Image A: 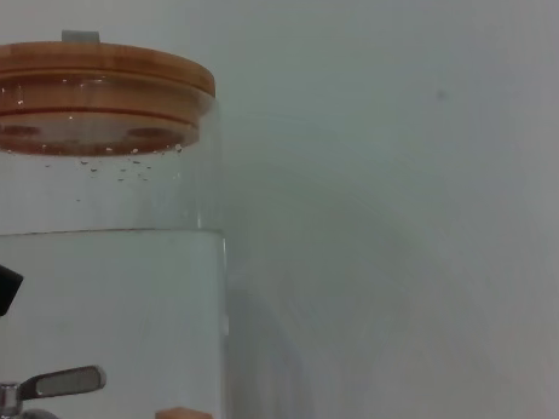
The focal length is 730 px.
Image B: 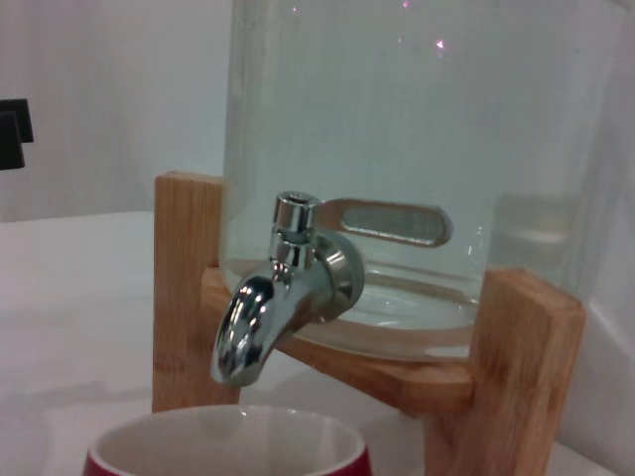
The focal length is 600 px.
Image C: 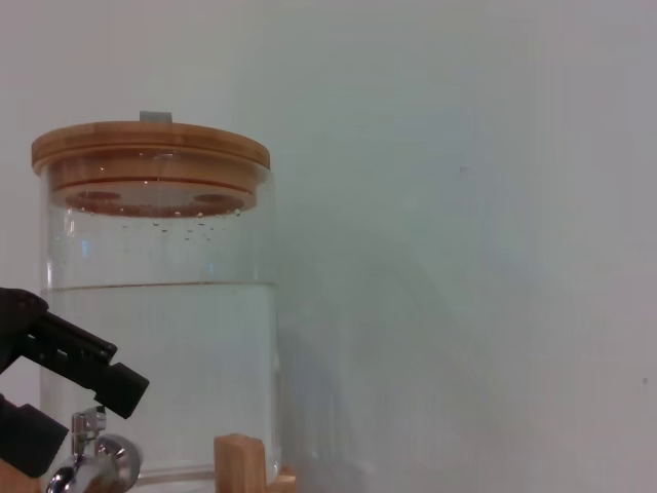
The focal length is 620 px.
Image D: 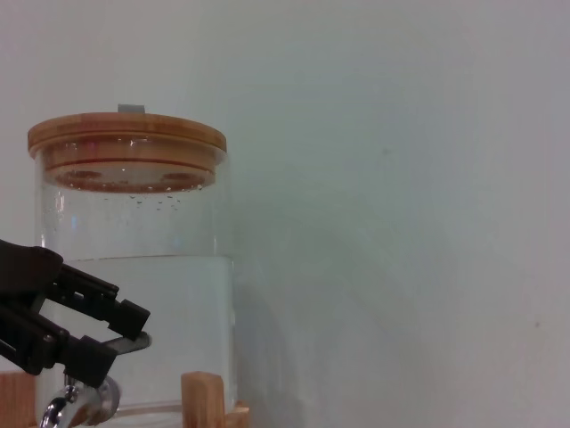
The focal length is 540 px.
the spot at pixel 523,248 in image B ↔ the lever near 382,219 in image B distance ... 74 mm
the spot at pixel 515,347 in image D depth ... 411 mm
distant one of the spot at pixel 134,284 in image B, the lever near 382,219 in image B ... the spot at pixel 134,284 in image B
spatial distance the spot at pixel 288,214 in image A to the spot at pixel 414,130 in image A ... 106 mm
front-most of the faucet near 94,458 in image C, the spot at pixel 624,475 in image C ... the faucet near 94,458 in image C
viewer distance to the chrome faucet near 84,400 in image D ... 337 mm
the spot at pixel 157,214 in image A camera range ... 379 mm
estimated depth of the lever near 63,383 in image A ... 314 mm
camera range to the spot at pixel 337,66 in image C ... 519 mm
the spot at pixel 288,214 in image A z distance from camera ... 507 mm
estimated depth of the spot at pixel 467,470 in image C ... 439 mm
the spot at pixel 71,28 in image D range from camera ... 706 mm
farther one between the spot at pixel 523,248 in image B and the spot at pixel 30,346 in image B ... the spot at pixel 30,346 in image B
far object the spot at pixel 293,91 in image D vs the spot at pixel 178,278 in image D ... the spot at pixel 293,91 in image D
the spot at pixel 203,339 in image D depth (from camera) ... 387 mm
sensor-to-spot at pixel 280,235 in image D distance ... 525 mm
